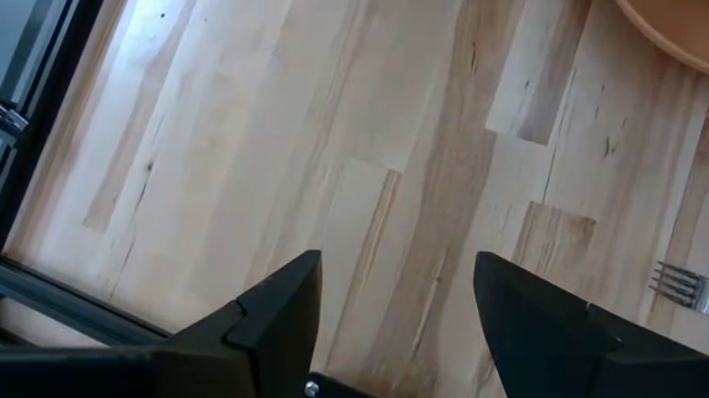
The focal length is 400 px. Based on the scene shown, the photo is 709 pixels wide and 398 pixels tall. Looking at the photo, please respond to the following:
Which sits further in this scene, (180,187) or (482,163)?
(180,187)

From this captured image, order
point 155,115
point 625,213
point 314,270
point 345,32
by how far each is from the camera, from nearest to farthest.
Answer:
point 314,270
point 625,213
point 345,32
point 155,115

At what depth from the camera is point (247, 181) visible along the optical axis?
12.74 inches

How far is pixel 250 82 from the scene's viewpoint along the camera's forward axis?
336 millimetres

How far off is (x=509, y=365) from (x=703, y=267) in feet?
0.818

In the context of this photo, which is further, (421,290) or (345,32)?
(345,32)

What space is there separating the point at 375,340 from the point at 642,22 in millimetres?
279

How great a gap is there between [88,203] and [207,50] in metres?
0.168

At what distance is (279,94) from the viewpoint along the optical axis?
32.8 centimetres

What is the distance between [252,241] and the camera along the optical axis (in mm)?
315

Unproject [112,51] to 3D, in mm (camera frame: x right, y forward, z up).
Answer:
(-219, 371, 134)

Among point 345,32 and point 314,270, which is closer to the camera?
point 314,270

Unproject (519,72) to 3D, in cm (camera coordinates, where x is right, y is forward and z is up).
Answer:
(12.1, 28.8, 9.2)

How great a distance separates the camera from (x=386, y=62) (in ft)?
1.022

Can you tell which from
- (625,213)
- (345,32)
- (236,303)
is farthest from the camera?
(345,32)

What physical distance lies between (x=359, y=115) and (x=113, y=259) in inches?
9.33

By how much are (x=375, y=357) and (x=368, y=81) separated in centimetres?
20.6

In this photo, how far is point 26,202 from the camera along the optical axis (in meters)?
0.368

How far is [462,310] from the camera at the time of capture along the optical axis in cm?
27.4

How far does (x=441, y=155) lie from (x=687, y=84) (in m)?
0.172

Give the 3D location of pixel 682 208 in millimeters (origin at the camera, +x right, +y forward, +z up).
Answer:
(215, 253, -6)

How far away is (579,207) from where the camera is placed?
0.876 ft

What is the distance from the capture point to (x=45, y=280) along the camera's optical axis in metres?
0.345
